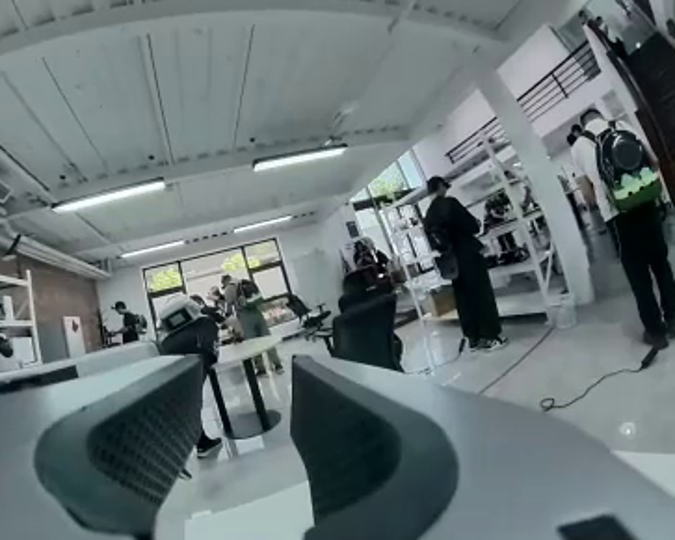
what depth is the surface at (x=170, y=6) at
In meters, please.
0.93 meters.
Does the surface at (x=131, y=168) or the surface at (x=385, y=133) sit farther from the camera?
The surface at (x=385, y=133).
Guess how far the surface at (x=305, y=192) is from the lens. In meters, please.
4.25 meters.
Looking at this photo, what's the depth of the surface at (x=54, y=183), in meters?
1.81 meters.
